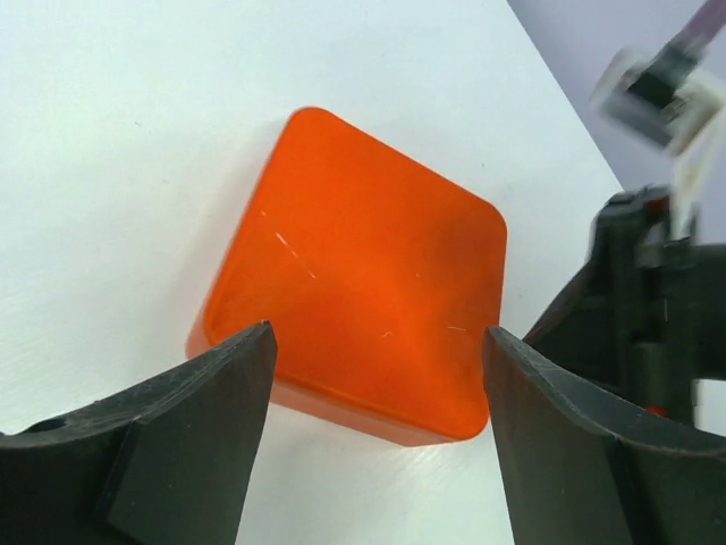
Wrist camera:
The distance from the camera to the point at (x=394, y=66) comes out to 48.7 cm.
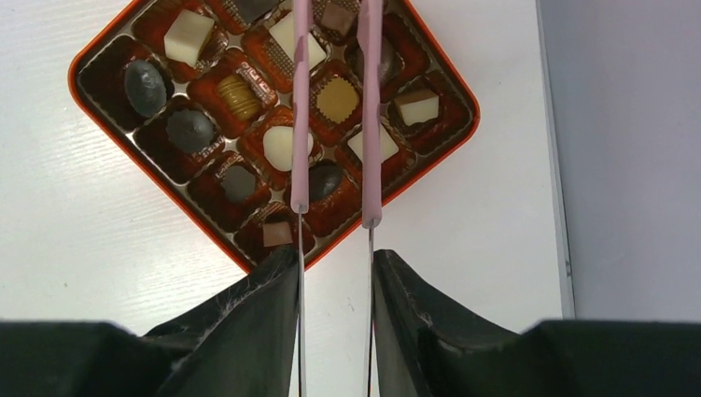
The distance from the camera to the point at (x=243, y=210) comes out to 27.7 cm.
